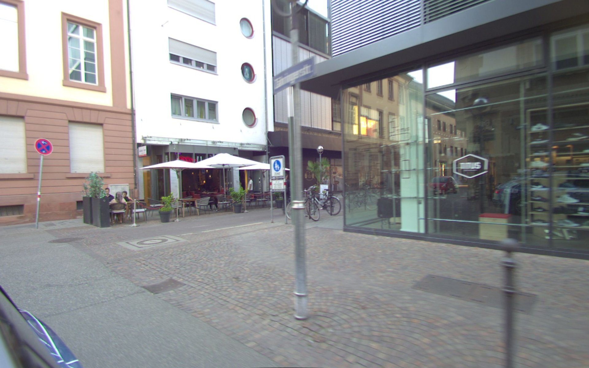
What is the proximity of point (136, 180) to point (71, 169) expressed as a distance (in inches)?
102

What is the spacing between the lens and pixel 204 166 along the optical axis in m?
13.8

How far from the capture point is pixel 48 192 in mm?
12405

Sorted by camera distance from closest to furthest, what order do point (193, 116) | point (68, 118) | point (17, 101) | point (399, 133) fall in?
point (399, 133)
point (17, 101)
point (68, 118)
point (193, 116)

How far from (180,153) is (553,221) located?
15668 mm

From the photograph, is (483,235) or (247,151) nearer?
(483,235)

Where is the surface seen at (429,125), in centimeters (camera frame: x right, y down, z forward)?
(303, -122, 665)

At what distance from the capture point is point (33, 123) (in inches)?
475

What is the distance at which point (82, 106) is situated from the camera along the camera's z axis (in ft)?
43.2

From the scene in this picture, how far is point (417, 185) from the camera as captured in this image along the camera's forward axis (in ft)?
23.2

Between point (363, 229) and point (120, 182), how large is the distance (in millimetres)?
11960

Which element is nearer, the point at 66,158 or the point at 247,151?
the point at 66,158

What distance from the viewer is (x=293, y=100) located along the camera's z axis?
10.5ft

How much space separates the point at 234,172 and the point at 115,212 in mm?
8601

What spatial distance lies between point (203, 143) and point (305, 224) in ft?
34.1

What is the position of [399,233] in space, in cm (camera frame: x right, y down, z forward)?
(247, 110, 691)

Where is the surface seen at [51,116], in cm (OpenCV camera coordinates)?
(-972, -261, 1247)

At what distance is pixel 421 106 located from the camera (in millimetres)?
6896

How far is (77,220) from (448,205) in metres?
14.0

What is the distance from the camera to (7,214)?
38.2 ft

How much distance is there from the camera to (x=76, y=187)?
43.0ft

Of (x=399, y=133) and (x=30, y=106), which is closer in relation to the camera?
(x=399, y=133)

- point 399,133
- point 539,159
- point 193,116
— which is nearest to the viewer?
point 539,159
